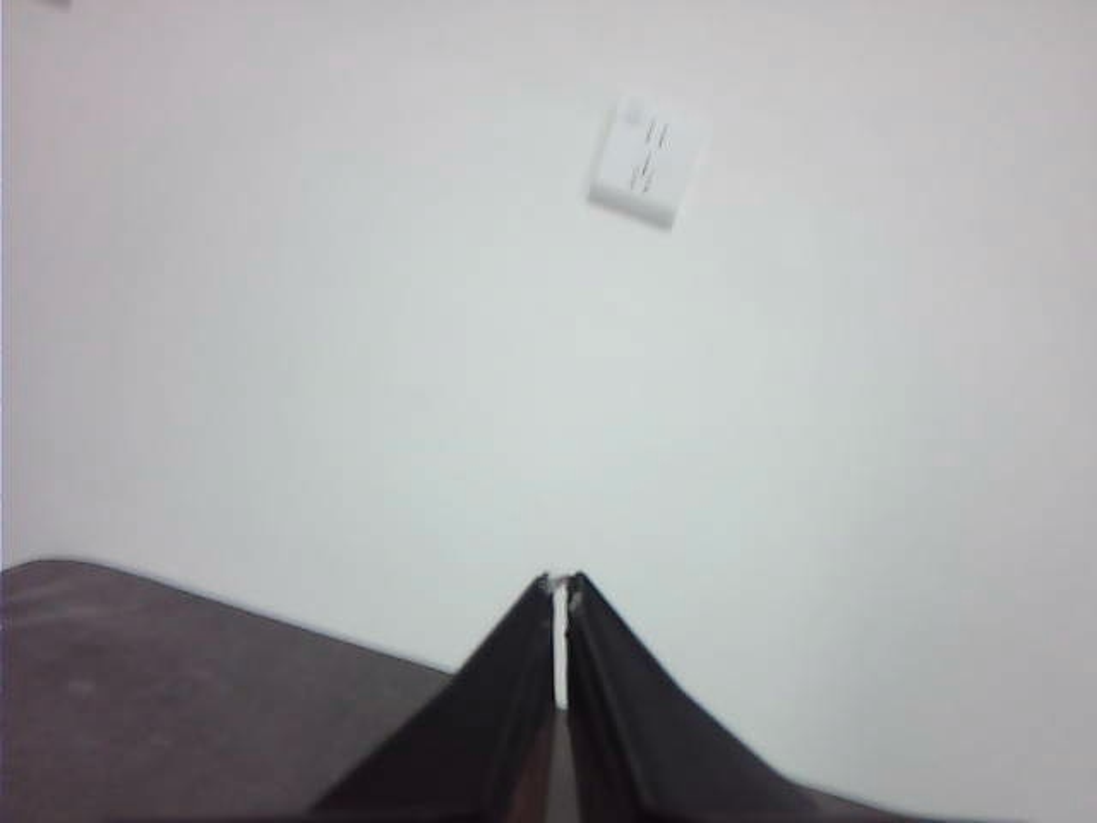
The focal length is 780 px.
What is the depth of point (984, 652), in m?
0.775
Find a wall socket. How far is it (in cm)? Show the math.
Location: (650, 158)
Edge pixels: (628, 211), (666, 111)
Size in the image = sqrt((666 - 628)^2 + (211 - 111)^2) = 107 px
Physical size: about 9.5 cm
Depth = focal length * physical size / size in the image = 780 * 9.5 / 107 = 69.3 cm
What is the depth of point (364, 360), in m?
0.730
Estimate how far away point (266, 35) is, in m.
0.699
